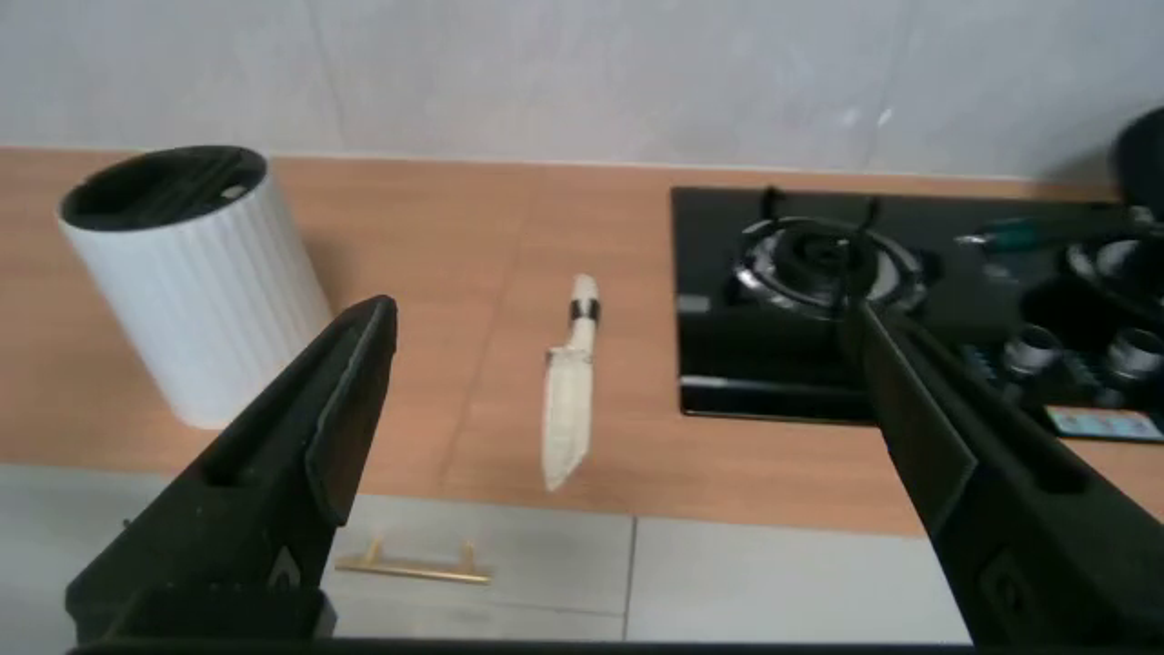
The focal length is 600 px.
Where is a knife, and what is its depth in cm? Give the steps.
Pixel: (570, 386)
Opposite edges: (544, 381), (591, 384)
Span in the image = sqrt((591 - 544)^2 + (384 - 381)^2) = 47 px
Physical span ≈ 4.4 cm
Depth = focal length * physical span / span in the image = 600 * 4.4 / 47 = 56.2 cm
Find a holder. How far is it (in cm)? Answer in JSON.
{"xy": [206, 273], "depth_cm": 41.6}
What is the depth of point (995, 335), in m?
0.61
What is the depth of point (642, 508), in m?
0.47
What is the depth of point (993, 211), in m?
0.79
